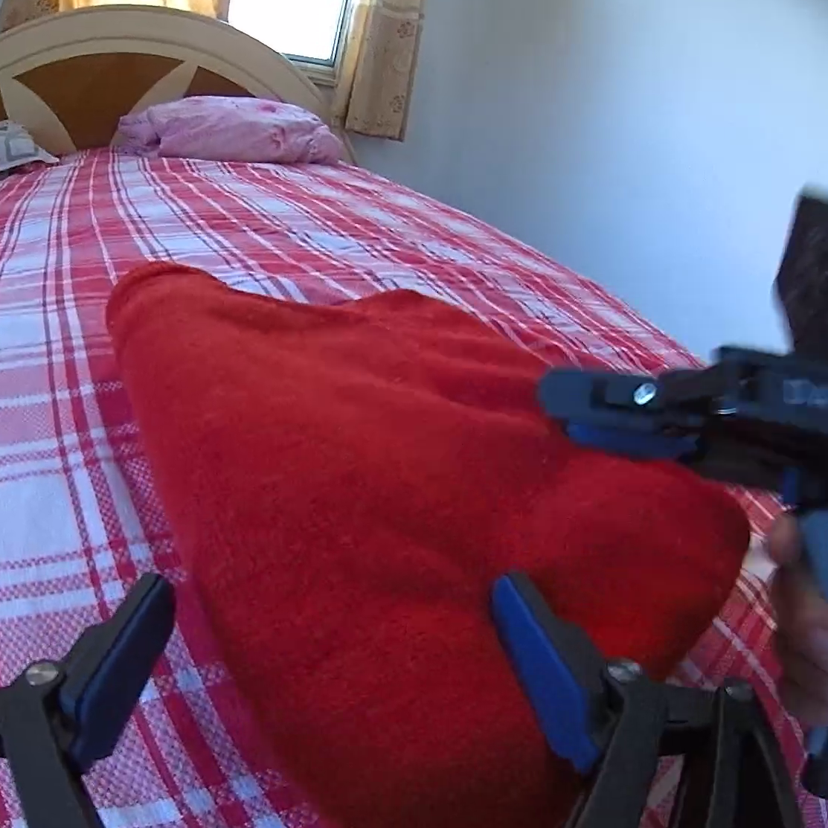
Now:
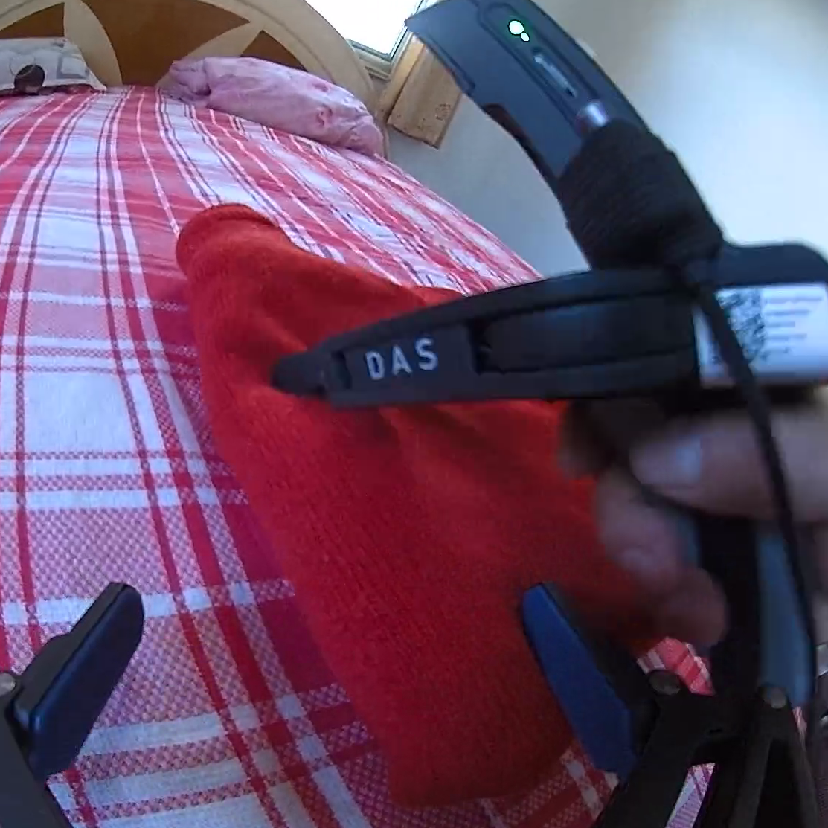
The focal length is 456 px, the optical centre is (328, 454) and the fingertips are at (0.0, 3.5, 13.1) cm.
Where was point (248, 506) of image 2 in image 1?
[191, 583]
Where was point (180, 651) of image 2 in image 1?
[134, 742]
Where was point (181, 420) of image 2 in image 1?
[123, 506]
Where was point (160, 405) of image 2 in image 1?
[103, 495]
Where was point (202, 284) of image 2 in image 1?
[130, 353]
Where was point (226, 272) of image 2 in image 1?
[150, 335]
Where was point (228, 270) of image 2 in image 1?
[151, 332]
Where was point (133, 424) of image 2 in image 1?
[79, 522]
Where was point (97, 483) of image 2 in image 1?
[49, 588]
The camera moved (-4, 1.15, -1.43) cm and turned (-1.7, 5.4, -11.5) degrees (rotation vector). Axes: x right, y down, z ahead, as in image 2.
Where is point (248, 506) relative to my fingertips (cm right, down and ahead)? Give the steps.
Same point in image 1: (191, 583)
Lens distortion: small
With the camera's turn undone = (191, 583) rotated by (1.7, -5.4, 11.5) degrees = (121, 538)
Parallax in x = 121 - 248 = -127 px
Pixels from centre = 121 - 328 = -207 px
Depth = (focal length * move right - pixels from centre * move ahead) / parallax = (456 * (-4) - (-207) * (-1.43)) / (-127) = (-1824 - 296.01) / (-127) = -2120.01 / (-127) = 16.7 cm
Right of the camera = (x - centre x) * depth / focal length = (248 - 328) * 16.7 / 456 = -2.9 cm
Down from the camera = (y - centre y) * depth / focal length = (506 - 454) * 16.7 / 456 = 1.9 cm
Offset = (right, down, depth) - fingertips = (-2.9, 1.9, 16.7) - (0.0, 3.5, 13.1) = (-2.9, -1.6, 3.6) cm
Would closing now pinch that exact spot? no
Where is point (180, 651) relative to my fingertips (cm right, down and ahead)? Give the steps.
Same point in image 1: (134, 742)
Lens distortion: too large to triangulate
Estimated depth ~ 11.4 cm
Right of the camera ~ -4.1 cm
Down from the camera ~ 5.5 cm
Offset = (right, down, depth) - fingertips = (-4.1, 5.5, 11.4) - (0.0, 3.5, 13.1) = (-4.1, 2.0, -1.7) cm
Would closing now pinch that exact spot? maybe
